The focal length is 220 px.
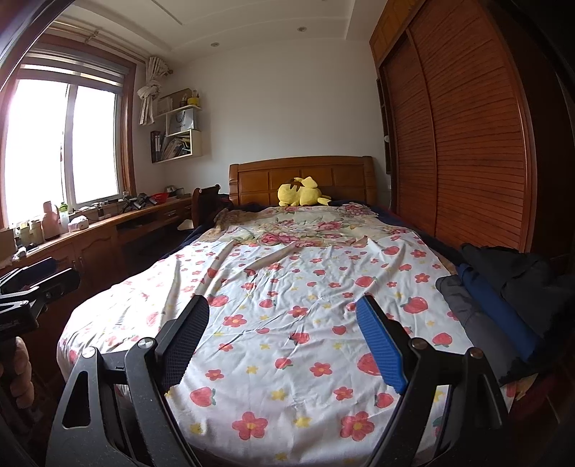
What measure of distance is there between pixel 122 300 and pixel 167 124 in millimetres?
1912

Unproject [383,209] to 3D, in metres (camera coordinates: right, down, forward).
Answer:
(0.810, -0.240, 1.611)

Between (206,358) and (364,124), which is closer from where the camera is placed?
(206,358)

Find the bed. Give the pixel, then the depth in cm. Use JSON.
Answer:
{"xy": [288, 323], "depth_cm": 51.1}

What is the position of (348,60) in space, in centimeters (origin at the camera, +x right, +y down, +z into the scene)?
(66.3, -180.6, 157.8)

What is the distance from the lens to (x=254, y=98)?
182.3 cm

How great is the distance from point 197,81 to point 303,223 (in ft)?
6.329

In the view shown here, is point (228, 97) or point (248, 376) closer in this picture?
point (248, 376)

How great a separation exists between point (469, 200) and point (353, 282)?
2.153 ft

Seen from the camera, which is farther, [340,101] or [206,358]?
[340,101]

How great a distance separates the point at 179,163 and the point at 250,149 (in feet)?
2.630

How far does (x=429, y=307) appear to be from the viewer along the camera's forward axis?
0.456 meters

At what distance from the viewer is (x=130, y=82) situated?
1280mm

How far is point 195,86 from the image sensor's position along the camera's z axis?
1.789 meters

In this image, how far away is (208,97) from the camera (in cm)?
183.1

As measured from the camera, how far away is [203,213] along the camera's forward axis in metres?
1.539

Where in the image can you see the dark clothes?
(503, 305)

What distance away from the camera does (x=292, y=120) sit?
1.876 metres

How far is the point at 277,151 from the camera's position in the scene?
1.985m
